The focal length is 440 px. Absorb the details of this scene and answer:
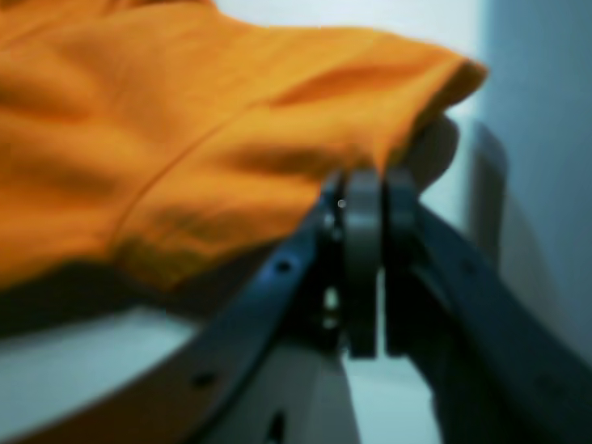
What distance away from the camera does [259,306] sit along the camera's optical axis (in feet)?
0.251

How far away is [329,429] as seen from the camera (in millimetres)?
179

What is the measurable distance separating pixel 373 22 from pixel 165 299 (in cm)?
17.9

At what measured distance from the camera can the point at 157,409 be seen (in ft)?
0.188

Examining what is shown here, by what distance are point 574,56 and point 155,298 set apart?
0.232 metres

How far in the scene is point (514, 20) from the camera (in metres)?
0.208

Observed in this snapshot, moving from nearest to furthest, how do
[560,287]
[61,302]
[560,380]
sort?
[560,380] < [560,287] < [61,302]

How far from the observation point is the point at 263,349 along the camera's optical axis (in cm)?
6.7

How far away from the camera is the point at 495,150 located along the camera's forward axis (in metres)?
0.191

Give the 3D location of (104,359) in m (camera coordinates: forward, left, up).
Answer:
(0.229, 0.089, -0.066)

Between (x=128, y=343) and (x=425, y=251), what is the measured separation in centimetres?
18.3

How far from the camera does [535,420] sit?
1.85 inches

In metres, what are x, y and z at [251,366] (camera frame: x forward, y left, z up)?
(0.063, 0.006, -0.020)

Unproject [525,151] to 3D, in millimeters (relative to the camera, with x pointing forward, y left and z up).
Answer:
(186, -103, 32)

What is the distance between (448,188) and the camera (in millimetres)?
194

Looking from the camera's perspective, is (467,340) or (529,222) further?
(529,222)

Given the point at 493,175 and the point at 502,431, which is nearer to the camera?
the point at 502,431

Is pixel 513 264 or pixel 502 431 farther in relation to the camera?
pixel 513 264

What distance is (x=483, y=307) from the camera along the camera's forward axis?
67 millimetres

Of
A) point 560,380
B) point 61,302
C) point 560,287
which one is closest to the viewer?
point 560,380

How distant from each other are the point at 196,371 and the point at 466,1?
23.3cm

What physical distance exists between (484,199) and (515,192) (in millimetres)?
14

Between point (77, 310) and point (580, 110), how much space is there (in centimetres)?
26.2
